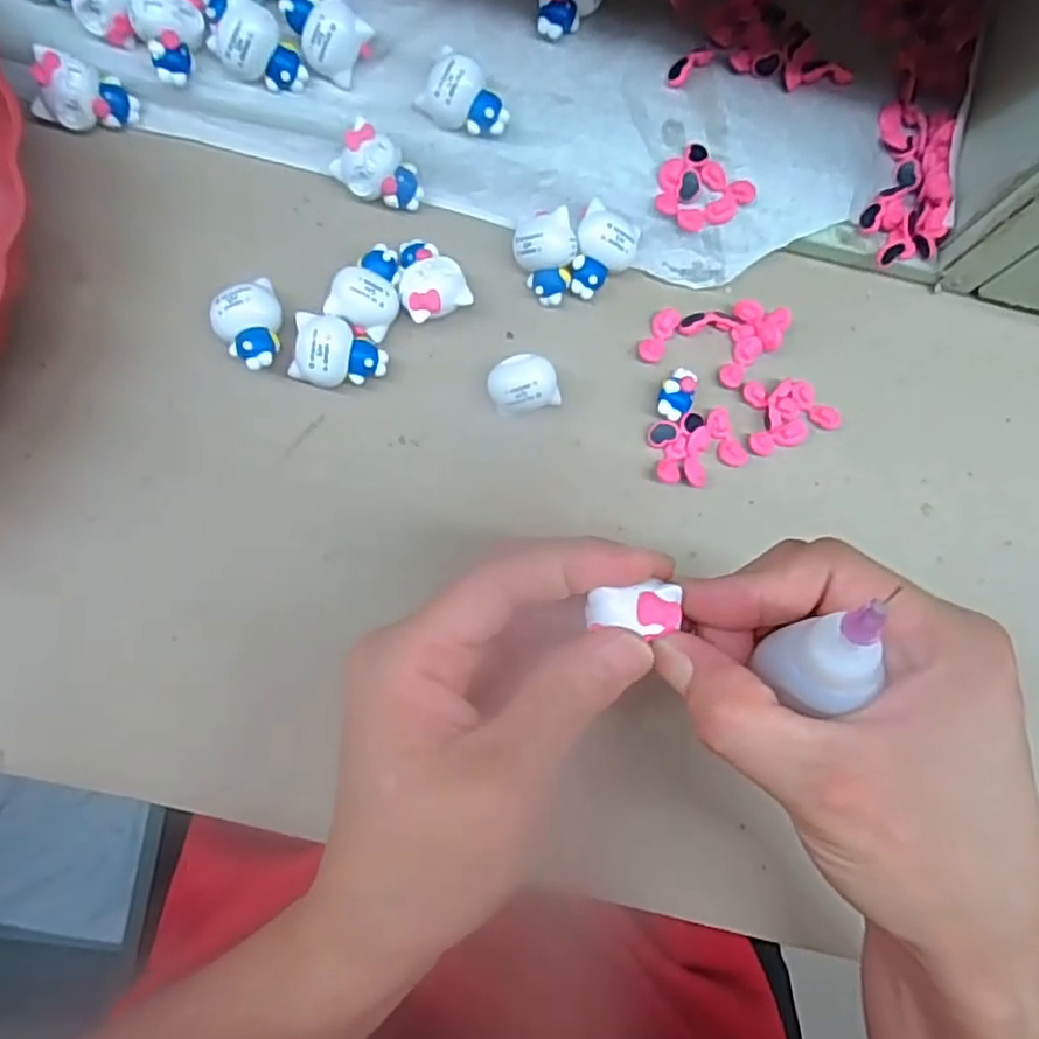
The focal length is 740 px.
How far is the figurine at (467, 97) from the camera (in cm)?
29.0
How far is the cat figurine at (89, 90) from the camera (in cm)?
28.7
